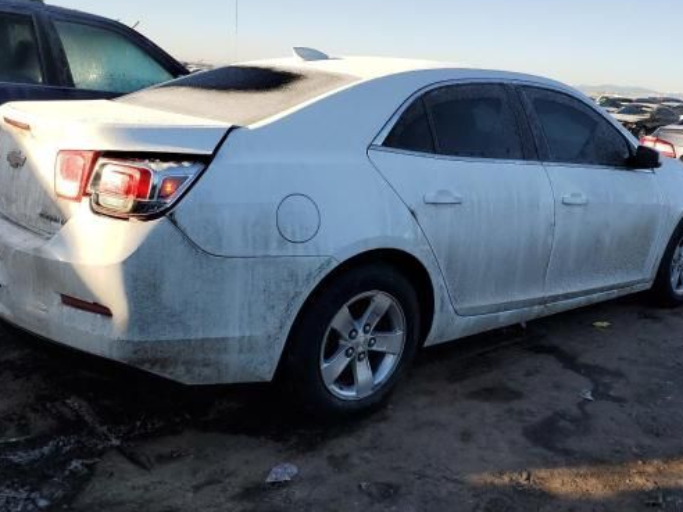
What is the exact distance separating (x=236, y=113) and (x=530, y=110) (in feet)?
5.38

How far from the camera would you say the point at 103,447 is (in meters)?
2.78

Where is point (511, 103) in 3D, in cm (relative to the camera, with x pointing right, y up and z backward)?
(87, 78, -360)

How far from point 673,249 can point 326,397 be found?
2933mm

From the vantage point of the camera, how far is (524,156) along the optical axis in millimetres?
3547

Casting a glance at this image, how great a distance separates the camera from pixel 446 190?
122 inches

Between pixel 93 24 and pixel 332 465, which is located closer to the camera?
pixel 332 465

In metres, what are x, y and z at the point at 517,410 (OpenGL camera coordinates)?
(0.81, -0.71, -3.29)

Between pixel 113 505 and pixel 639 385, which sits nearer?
pixel 113 505

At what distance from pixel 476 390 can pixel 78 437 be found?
1.79 metres

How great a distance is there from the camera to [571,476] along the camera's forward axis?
276cm

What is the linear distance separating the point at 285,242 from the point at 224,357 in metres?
0.47

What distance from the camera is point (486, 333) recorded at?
4246 mm

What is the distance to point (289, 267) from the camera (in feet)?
8.54

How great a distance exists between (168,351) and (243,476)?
1.80 feet

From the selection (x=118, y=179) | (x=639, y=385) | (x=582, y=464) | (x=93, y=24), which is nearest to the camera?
(x=118, y=179)

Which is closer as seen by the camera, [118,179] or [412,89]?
[118,179]

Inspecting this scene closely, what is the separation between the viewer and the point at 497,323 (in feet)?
11.7

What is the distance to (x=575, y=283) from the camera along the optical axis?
153 inches

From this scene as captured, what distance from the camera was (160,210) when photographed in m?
2.41

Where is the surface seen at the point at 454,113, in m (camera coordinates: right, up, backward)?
(0.53, 0.67, -3.31)

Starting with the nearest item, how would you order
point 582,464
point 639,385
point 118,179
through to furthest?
point 118,179, point 582,464, point 639,385

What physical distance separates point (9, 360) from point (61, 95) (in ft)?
7.78
